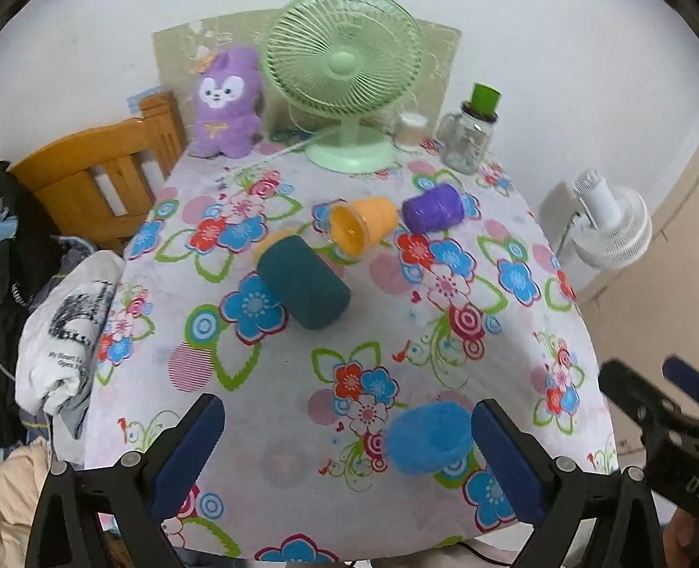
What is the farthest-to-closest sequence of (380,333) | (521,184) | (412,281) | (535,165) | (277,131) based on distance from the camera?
(521,184) → (535,165) → (277,131) → (412,281) → (380,333)

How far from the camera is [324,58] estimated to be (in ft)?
1.001

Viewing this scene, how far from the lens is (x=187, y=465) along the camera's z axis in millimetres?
70

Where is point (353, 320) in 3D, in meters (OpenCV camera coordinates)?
(0.005, 0.042, 0.347)

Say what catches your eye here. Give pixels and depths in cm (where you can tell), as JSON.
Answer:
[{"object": "orange cup", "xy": [365, 223], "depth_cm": 34.5}, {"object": "purple cup", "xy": [433, 211], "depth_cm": 39.8}, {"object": "small white pot", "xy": [411, 131], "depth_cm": 54.3}, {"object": "green fan", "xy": [343, 70], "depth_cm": 31.9}, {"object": "glass jar", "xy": [469, 133]}, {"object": "blue cup", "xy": [428, 438], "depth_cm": 20.5}]

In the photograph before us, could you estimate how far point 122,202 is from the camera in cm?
62.2

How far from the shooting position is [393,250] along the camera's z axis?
41.4 centimetres

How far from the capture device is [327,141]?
1.743 ft

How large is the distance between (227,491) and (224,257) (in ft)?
0.967

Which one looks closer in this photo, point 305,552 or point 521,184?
point 305,552

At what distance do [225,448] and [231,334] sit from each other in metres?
0.130

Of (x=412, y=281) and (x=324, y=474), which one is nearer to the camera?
(x=324, y=474)

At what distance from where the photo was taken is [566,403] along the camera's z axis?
0.301m

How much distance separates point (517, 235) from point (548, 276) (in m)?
0.094

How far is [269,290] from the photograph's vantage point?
36.0 centimetres

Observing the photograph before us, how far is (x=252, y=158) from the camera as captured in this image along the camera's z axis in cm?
52.6

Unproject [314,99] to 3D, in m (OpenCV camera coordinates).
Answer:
(-0.050, -0.269, 0.370)

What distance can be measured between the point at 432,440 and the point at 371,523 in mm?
118
